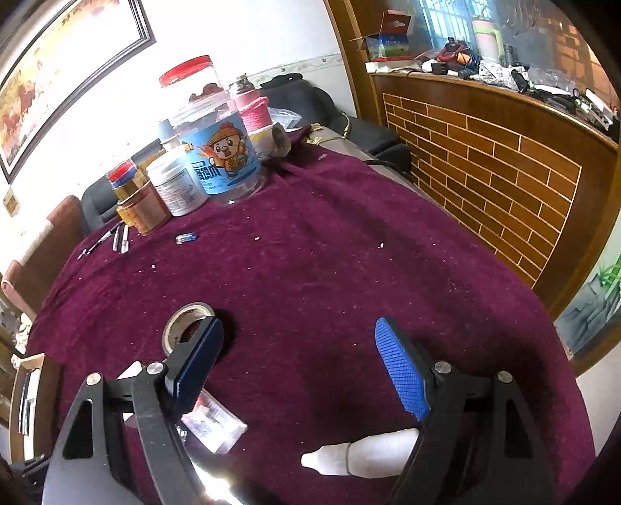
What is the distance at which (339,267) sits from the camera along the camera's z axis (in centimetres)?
20.4

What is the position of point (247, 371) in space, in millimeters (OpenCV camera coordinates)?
(-38, 86, 158)

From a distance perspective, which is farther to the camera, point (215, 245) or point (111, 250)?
point (111, 250)

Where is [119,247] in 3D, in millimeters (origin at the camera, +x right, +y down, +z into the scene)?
(-366, -15, 392)

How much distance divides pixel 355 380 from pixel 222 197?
0.301 meters

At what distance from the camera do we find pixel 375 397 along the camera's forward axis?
12.2 cm

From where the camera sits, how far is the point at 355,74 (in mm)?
1092

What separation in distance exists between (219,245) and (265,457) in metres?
0.233

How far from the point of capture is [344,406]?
124 millimetres

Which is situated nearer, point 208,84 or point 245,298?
point 245,298

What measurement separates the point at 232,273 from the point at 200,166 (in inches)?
6.82

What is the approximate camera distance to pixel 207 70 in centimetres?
23.7

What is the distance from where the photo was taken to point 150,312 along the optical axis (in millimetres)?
232

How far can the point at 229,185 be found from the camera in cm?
32.5

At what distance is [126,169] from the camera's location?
1.027ft

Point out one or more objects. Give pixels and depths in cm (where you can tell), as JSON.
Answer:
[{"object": "clear packet", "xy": [214, 424]}, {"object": "framed painting", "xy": [51, 74]}, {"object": "small white squeeze bottle", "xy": [361, 453], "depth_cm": 8.6}, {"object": "blue-labelled jar", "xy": [221, 155], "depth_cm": 29.5}, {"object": "wooden partition", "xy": [497, 175], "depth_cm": 50.1}]

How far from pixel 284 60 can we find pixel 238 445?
1.752 metres

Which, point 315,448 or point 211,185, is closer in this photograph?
point 315,448
